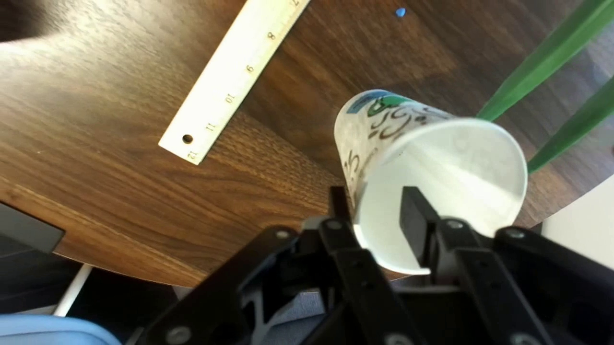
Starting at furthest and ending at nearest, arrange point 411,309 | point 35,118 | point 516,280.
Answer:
1. point 35,118
2. point 516,280
3. point 411,309

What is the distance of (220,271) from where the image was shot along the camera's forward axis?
0.330 ft

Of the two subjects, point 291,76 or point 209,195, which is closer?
point 291,76

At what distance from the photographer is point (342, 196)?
0.155 m

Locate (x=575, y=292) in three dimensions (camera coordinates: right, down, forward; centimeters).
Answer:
(7.5, 3.3, 9.9)

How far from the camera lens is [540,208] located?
35.2 cm

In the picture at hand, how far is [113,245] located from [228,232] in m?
0.092

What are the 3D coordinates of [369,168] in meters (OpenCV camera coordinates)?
(0.028, -0.003, 0.166)

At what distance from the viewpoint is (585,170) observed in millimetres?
341

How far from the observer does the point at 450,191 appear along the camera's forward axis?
0.214 m

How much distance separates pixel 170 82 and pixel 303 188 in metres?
0.128

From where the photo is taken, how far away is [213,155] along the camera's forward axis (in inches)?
10.47

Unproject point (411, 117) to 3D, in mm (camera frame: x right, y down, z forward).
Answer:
(52, -29, 178)

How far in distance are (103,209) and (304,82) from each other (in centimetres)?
18.2

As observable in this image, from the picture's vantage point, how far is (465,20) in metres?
0.253

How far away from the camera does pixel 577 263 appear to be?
10.5 centimetres

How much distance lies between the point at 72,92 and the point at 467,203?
25.8cm

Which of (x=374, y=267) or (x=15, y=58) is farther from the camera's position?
(x=15, y=58)

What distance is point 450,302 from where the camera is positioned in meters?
0.092

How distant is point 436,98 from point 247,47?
0.493ft

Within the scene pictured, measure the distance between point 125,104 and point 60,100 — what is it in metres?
0.039

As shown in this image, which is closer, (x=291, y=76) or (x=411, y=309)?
(x=411, y=309)

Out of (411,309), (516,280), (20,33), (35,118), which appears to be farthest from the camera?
(35,118)
